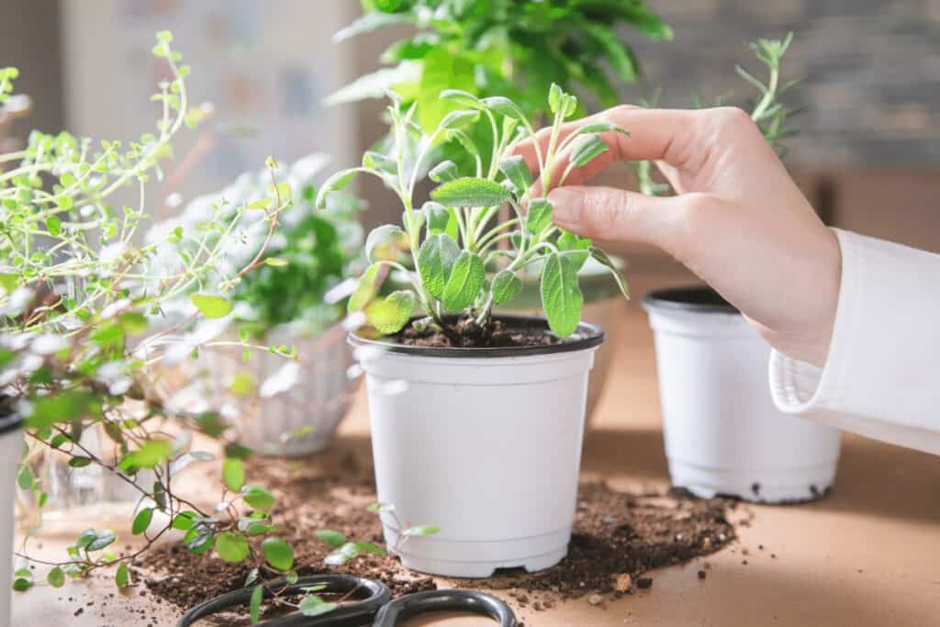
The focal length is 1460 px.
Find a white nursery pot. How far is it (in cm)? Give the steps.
Location: (479, 449)
Endpoints: (472, 576), (500, 316)
Span in the image = √((500 − 472)² + (576 − 316)²) = 262 px
True span ≈ 12.3 cm
Depth = focal length × true span ÷ span in the image = 1460 × 12.3 ÷ 262 = 68.5 cm
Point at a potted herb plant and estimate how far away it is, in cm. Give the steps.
Location: (468, 355)
Endpoints: (472, 95), (479, 574)
Span in the image = √((479 − 472)² + (574 − 95)²) = 479 px
True span ≈ 22.4 cm
Depth = focal length × true span ÷ span in the image = 1460 × 22.4 ÷ 479 = 68.3 cm
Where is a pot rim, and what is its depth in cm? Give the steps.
Location: (564, 346)
Endpoints: (352, 344), (603, 337)
Span in the image = √((603 − 352)² + (344 − 337)²) = 251 px
True span ≈ 11.8 cm
Depth = focal length × true span ÷ span in the image = 1460 × 11.8 ÷ 251 = 68.6 cm
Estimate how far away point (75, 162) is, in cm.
71.2
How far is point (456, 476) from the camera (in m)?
0.684
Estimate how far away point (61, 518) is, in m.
0.791
